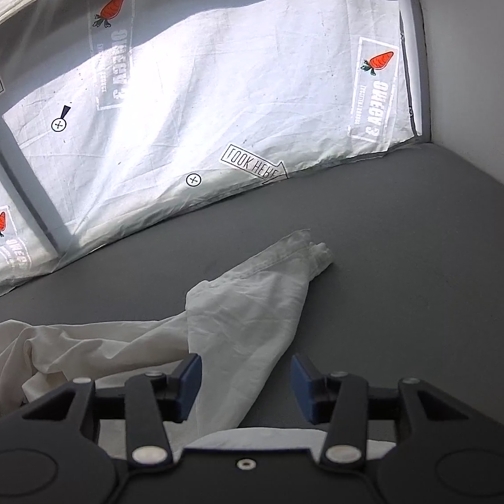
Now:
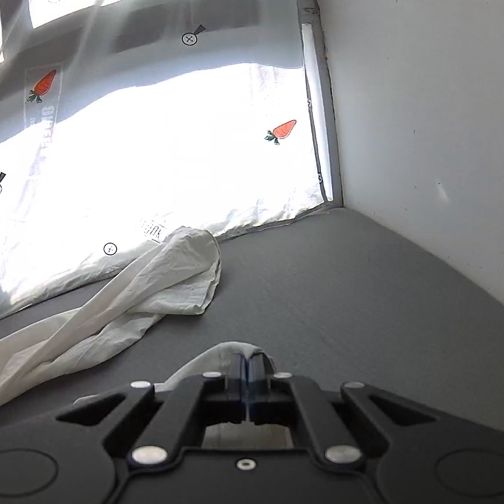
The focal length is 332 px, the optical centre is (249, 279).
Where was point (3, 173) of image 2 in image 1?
[67, 107]
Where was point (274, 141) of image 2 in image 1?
[371, 72]
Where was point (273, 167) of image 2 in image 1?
[368, 98]
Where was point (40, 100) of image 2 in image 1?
[109, 24]
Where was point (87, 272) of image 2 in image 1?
[168, 206]
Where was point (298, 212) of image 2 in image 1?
[390, 145]
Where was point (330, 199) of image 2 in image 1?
[419, 134]
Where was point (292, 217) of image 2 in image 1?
[385, 149]
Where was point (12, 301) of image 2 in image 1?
[81, 243]
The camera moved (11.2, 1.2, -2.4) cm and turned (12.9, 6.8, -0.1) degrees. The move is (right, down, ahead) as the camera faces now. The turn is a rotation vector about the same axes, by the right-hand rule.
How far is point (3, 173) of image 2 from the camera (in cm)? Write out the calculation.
Same point in image 1: (67, 107)
Lens distortion: too large to triangulate
Depth by eye: about 48.9 cm
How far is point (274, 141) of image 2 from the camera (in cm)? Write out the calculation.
Same point in image 1: (371, 72)
Lens distortion: too large to triangulate
Depth by eye: about 63.0 cm
